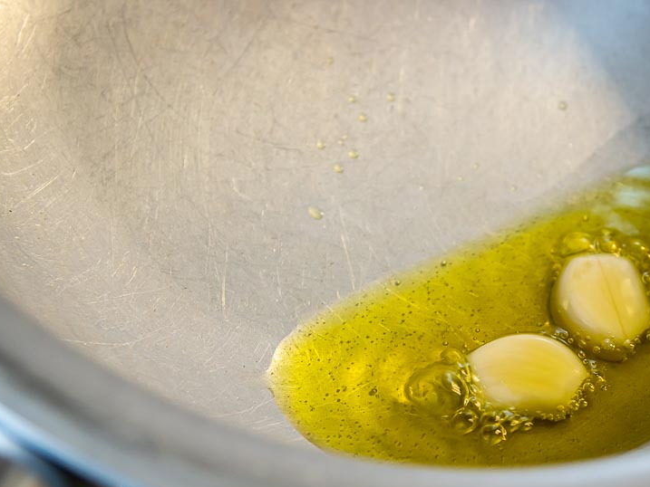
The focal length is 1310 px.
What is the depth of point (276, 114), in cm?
30.8
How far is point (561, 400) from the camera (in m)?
0.266
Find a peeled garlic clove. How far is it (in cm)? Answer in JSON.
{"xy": [528, 372], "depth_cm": 26.8}
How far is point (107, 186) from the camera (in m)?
0.275
